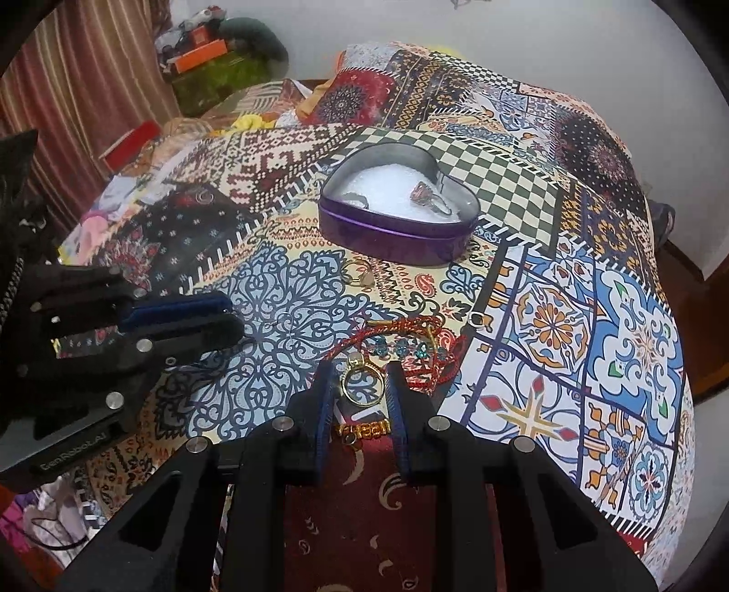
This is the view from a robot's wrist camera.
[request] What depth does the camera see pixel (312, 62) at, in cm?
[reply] about 116.3 centimeters
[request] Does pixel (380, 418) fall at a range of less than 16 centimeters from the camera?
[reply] yes
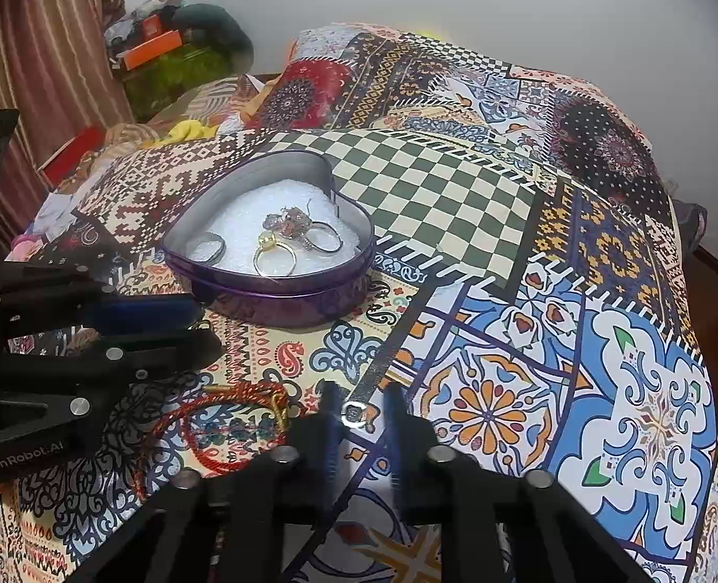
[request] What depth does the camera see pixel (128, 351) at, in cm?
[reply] about 9.5 centimeters
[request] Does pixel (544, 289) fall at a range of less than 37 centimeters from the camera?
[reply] yes
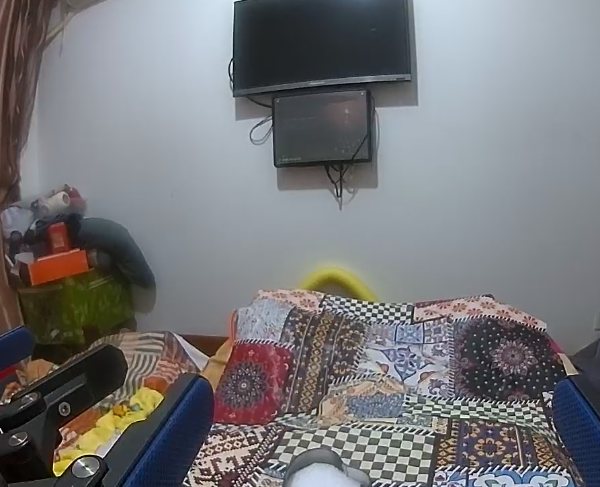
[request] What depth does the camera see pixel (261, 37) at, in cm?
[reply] about 158.2 centimeters
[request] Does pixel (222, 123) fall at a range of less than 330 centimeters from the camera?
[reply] yes
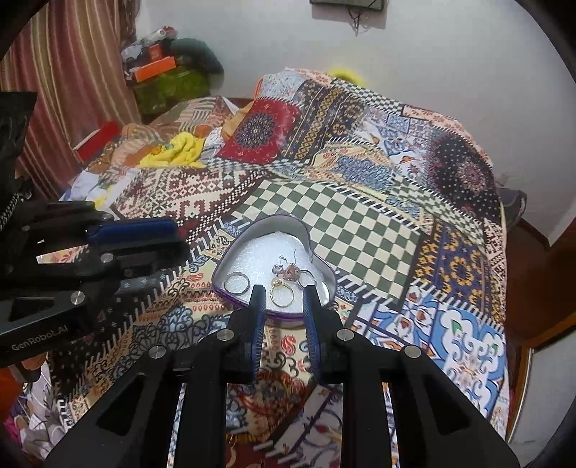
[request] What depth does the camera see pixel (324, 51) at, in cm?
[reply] about 94.3 centimeters
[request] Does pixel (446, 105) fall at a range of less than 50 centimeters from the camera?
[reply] no
